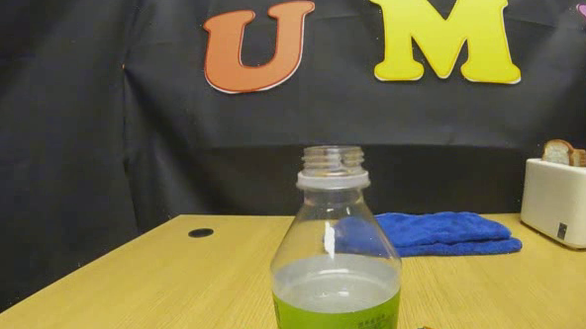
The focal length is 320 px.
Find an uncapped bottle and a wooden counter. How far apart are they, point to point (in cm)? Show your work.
Uncapped bottle: pixel (338, 292), depth: about 12.0 cm
Wooden counter: pixel (143, 292), depth: about 35.6 cm
Gap in the image plane: about 26.6 cm
Depth gap = 35.6 - 12.0 = 23.6 cm
Straight-line distance = sqrt(gap in the image plane^2 + depth gap^2) = sqrt(26.6^2 + 23.6^2) = 35.6 cm
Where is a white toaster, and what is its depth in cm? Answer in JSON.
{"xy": [568, 202], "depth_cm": 41.9}
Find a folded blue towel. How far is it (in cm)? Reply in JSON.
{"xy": [435, 231], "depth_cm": 49.3}
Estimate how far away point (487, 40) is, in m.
0.537
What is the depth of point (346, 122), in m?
0.637
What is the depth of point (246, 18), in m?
0.646
